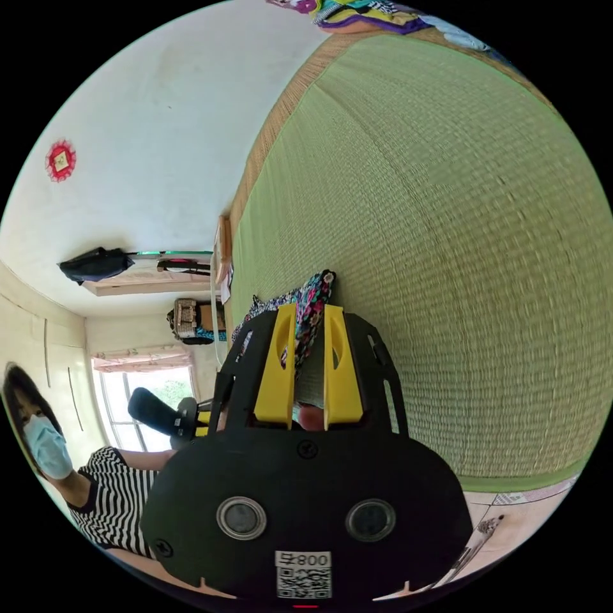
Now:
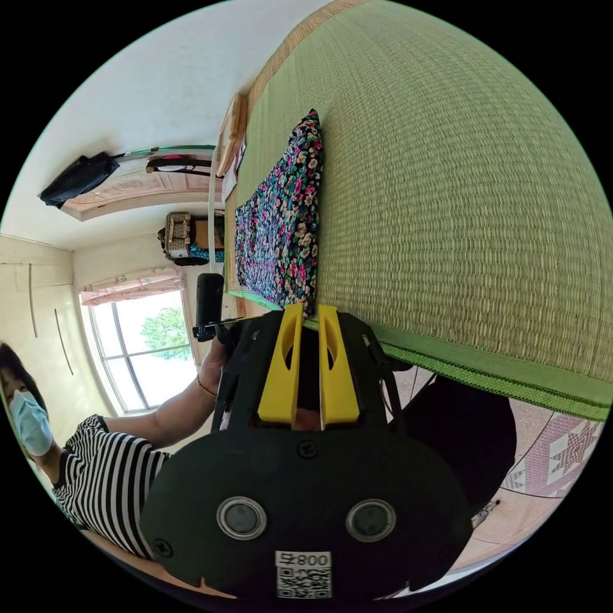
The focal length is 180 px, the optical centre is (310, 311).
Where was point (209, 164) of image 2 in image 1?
[208, 267]
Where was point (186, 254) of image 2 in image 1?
[193, 335]
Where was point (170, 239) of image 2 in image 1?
[179, 323]
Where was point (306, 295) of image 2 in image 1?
hidden
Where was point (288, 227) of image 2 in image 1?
hidden
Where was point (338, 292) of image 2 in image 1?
hidden
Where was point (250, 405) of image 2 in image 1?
on the gripper
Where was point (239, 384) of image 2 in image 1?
on the gripper
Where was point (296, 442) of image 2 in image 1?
on the gripper
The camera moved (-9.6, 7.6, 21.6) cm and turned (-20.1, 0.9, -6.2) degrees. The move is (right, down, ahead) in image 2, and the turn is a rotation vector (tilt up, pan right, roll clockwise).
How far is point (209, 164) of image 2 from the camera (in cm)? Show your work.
In image 1: (208, 267)
Lens distortion: too large to triangulate
Depth by eye: about 66.5 cm
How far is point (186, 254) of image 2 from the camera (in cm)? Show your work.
In image 1: (193, 335)
Lens distortion: too large to triangulate
Depth by eye: about 152.8 cm
